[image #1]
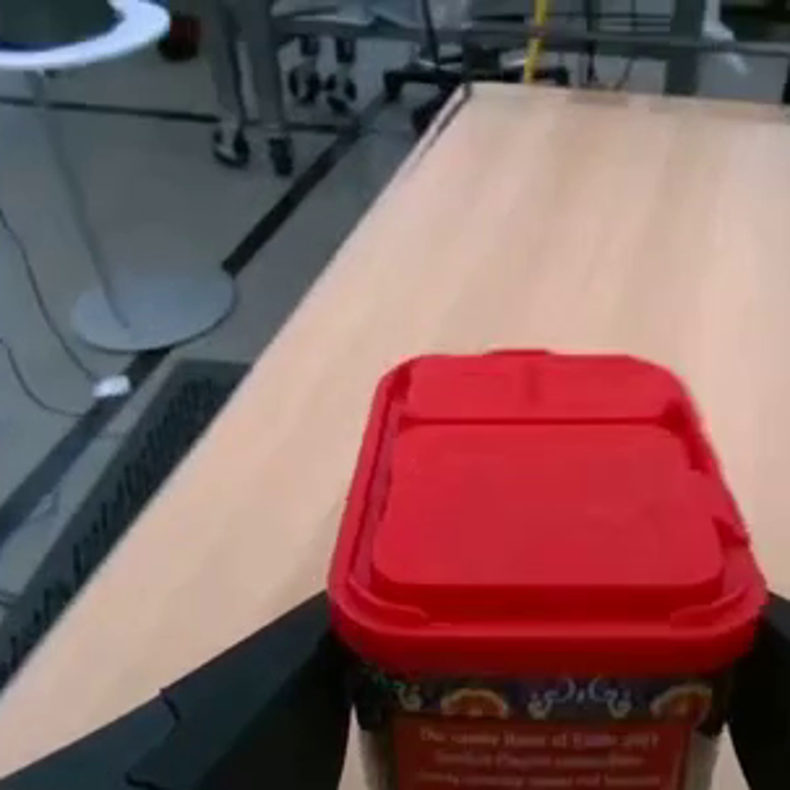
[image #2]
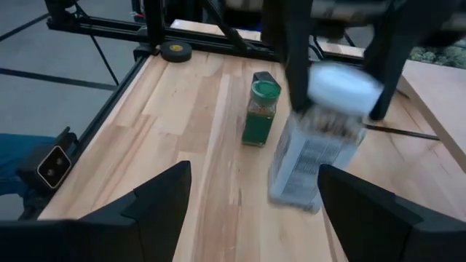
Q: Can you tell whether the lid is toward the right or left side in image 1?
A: Right
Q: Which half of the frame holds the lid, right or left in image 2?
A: Right
